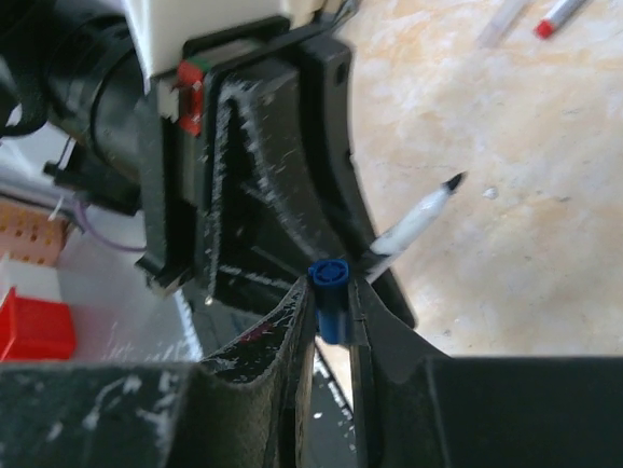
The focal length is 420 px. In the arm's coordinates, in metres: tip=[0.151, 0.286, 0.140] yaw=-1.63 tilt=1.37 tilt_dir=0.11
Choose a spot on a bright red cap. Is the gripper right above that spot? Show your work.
Bright red cap: at (544, 29)
Spot straight below the gripper: (479, 337)
Error right in the image ≈ 0.075 m
Error up in the image ≈ 0.178 m
Image right, in the arm's axes = (cos(yaw), sin(yaw)) = (cos(-1.63), sin(-1.63)) = (-0.059, -0.998)
Image up, in the arm's axes = (-sin(yaw), cos(yaw)) = (0.998, -0.059)
Move = error right * image right + error up * image up = 0.075 * (-0.059, -0.998) + 0.178 * (0.998, -0.059) = (0.173, -0.085) m
Goal = tip + move = (0.151, 0.286) + (0.173, -0.085) = (0.324, 0.201) m
Length of the move = sqrt(0.173^2 + (-0.085)^2) = 0.193 m
Lined up (within 0.02 m)? 0.193 >= 0.02, so no
